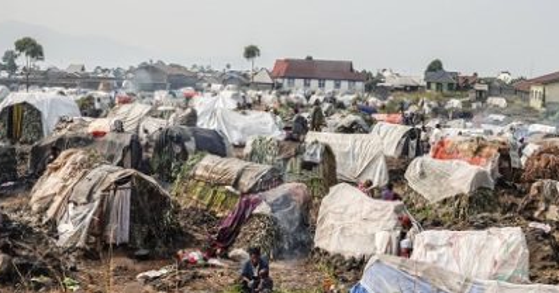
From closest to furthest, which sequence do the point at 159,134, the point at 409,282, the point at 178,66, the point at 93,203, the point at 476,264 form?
the point at 409,282 < the point at 476,264 < the point at 93,203 < the point at 159,134 < the point at 178,66

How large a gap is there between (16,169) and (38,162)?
2.50 feet

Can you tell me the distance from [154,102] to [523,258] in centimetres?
3268

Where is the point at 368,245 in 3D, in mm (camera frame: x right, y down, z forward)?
(1678, 1860, 10497)

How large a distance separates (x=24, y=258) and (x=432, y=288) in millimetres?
6820

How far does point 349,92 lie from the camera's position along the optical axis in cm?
5929

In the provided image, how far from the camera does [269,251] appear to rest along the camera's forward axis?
11199 millimetres

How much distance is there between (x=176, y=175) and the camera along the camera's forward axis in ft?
54.8

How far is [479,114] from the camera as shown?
43243 mm

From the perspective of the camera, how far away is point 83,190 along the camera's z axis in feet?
37.3

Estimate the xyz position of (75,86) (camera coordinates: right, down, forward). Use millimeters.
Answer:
(-19867, -5901, 55877)

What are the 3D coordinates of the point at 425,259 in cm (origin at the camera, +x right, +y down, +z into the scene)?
(243, 187, 919)

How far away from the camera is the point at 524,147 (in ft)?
72.8

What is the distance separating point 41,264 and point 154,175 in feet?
25.3

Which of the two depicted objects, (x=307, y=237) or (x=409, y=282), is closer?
(x=409, y=282)

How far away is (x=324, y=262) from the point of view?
35.4ft

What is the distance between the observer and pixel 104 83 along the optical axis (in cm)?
5641

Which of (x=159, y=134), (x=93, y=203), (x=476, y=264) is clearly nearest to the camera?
(x=476, y=264)

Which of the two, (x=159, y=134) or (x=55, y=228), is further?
(x=159, y=134)

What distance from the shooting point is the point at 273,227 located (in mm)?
11380

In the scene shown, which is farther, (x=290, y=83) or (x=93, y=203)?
(x=290, y=83)

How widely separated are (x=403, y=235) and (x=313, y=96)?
37.0 meters

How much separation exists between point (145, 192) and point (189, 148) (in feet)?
19.8
